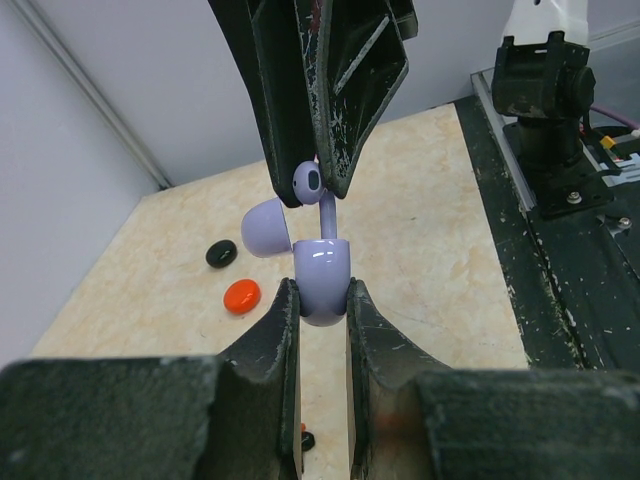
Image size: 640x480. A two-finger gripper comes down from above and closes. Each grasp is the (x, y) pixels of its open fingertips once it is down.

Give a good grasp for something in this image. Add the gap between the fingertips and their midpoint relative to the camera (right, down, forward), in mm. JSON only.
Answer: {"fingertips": [[223, 317], [266, 282]], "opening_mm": 69, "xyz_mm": [-103, 76, 504]}

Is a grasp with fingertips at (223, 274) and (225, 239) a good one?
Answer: Yes

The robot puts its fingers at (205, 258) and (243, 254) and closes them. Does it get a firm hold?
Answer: Yes

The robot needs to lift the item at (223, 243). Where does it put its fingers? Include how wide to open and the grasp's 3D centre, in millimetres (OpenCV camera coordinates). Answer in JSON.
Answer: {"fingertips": [[205, 270], [242, 243]], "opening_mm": 69, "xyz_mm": [-153, 24, 593]}

